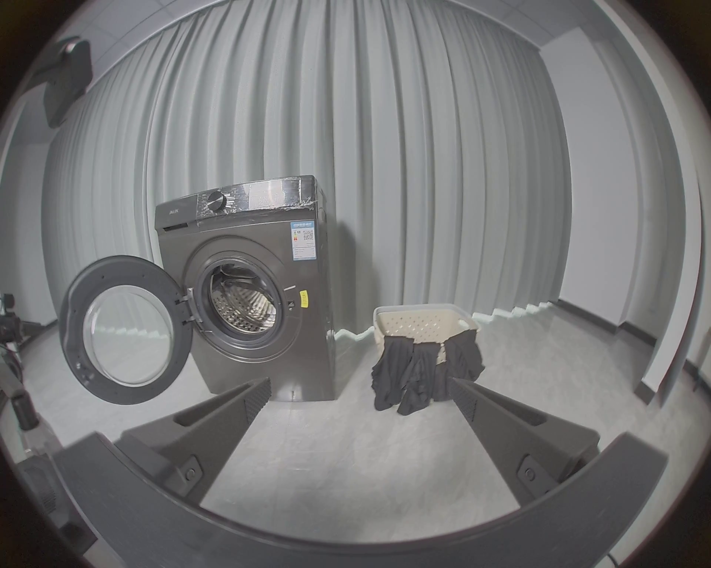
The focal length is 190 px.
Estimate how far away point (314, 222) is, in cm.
52.1
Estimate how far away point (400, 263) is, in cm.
113.0
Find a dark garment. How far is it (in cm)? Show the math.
Location: (396, 358)
Edge pixels: (372, 368), (402, 376)
Size in the image = √((402 − 372)² + (376 − 368)²) = 31 px
True size ≈ 9.9 cm
Depth = focal length × true size / size in the image = 190 × 9.9 / 31 = 60.7 cm
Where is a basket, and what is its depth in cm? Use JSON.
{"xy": [426, 322], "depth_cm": 84.1}
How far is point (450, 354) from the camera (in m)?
0.579
